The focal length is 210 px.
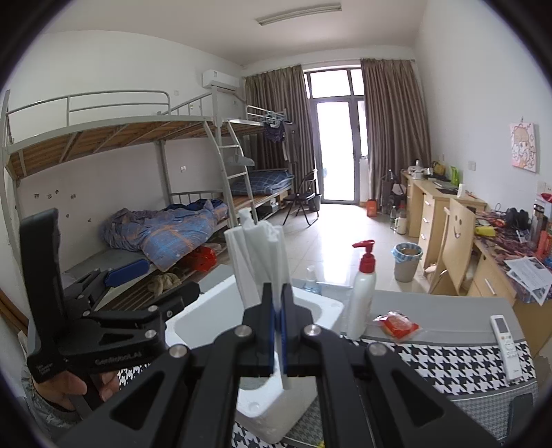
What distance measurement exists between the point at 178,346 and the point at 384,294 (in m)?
0.52

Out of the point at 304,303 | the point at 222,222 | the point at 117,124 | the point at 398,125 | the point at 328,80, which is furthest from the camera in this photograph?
the point at 328,80

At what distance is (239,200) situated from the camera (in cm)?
268.9

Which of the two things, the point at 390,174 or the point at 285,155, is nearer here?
the point at 390,174

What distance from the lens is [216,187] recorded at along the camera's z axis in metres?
3.36

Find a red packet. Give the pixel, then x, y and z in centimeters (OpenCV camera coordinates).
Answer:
(397, 322), at (24.1, 17.5, 34.6)

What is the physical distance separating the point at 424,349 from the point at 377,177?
3507 mm

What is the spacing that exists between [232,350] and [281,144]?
4.07 m

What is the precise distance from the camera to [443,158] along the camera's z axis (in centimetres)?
212.3

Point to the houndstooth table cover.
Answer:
(449,362)

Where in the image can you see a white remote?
(504, 341)

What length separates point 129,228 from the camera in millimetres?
1559

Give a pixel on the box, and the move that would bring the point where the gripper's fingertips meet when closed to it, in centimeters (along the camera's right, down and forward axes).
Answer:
(207, 310), offset (-9.8, 7.0, 14.5)

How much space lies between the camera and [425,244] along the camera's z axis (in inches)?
61.69

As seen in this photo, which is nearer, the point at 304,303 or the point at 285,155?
the point at 304,303

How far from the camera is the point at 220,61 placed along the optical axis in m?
2.88

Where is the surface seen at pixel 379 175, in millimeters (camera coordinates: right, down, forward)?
(1765, -1007, 3211)

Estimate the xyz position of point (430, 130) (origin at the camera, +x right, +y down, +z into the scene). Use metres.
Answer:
(2.516, -1.709, 2.441)

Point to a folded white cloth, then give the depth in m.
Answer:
(259,255), 0.124 m

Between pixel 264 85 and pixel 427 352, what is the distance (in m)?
4.48

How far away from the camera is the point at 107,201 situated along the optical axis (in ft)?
5.64

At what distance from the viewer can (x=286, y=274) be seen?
0.387ft
